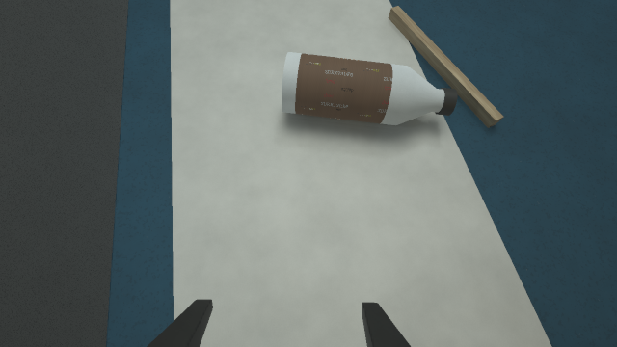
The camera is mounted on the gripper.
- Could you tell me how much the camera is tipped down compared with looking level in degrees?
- 65°
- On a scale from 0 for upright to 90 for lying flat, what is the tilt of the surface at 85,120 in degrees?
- 0°
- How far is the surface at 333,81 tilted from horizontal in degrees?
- 29°
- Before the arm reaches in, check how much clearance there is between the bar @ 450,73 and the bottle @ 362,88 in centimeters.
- 4 cm
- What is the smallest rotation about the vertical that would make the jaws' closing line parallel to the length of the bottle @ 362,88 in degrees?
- 6°
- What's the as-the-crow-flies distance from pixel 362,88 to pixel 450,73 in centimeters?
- 15 cm
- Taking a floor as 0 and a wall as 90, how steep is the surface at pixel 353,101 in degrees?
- 61°
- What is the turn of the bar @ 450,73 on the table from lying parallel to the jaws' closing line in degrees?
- 61°
